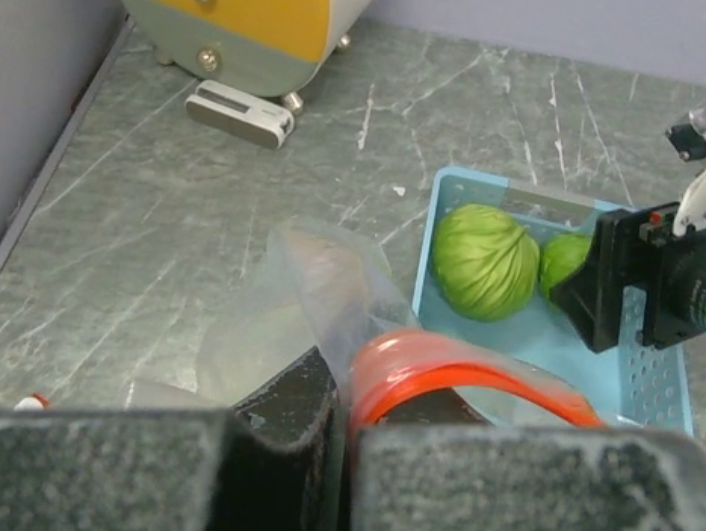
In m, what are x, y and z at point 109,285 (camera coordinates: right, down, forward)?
(-0.201, 0.016, 0.508)

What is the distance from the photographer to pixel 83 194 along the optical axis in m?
0.552

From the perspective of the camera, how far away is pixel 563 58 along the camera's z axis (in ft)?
2.433

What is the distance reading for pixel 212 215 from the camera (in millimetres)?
555

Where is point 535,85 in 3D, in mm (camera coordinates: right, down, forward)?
(226, -222, 708)

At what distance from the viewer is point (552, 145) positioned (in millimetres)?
654

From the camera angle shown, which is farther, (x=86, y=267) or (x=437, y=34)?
(x=437, y=34)

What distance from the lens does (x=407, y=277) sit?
542 mm

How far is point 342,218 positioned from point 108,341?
0.227 m

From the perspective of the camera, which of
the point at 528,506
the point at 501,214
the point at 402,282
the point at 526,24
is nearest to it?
the point at 528,506

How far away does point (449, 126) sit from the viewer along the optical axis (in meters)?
0.652

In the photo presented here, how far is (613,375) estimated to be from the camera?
0.505m

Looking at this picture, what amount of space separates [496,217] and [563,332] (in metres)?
0.133

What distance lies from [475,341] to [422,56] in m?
0.379

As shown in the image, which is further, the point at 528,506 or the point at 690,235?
the point at 690,235

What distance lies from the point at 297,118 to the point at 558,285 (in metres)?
0.333

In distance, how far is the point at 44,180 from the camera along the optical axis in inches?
22.77

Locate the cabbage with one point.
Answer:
[489,260]
